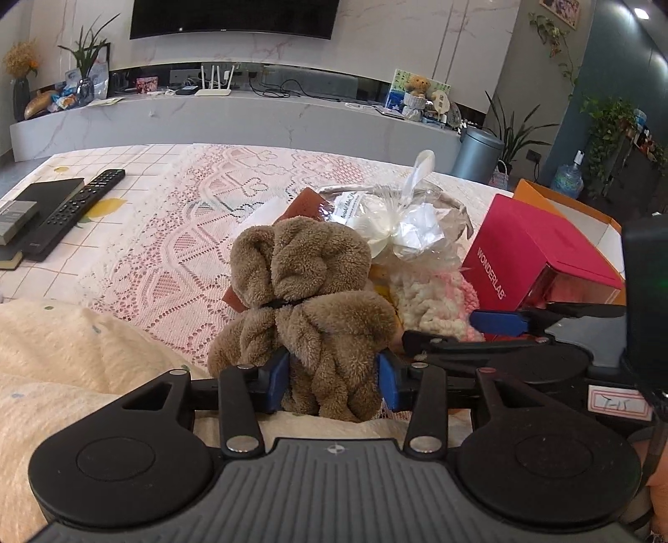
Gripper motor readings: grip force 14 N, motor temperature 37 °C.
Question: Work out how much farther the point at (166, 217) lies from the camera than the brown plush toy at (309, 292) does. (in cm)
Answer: 19.4cm.

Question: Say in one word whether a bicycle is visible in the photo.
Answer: No

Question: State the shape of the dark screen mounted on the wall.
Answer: The screen is rectangular.

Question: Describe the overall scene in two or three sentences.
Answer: A gripper reaches toward a fuzzy brown object on a table covered with a pink and white lacy cloth, with a clear plastic-wrapped bundle and a few boxes nearby. Behind the table, a long pale ledge with marble-like veining runs beneath a wall-mounted screen, with green plants around the room.

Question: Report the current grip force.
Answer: 14 N

